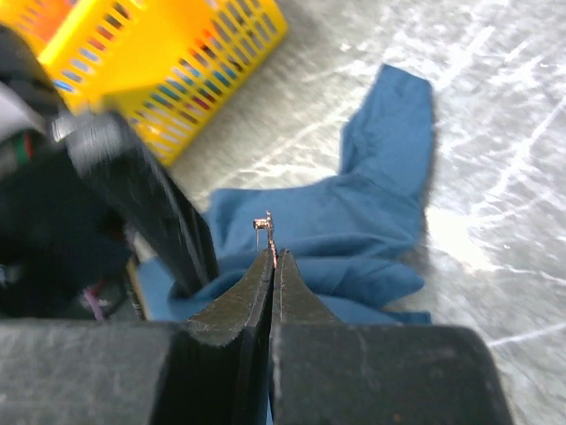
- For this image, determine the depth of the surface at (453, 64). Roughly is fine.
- 39cm
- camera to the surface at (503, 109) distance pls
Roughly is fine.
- 35cm
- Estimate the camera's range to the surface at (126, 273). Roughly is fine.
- 57cm
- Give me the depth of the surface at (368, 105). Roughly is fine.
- 43cm
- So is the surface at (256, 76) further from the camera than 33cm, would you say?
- Yes
